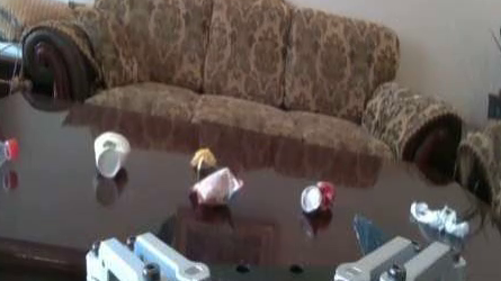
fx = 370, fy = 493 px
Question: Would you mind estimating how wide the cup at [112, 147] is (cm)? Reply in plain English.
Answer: The real width of the cup at [112, 147] is roughly 7.6 cm.

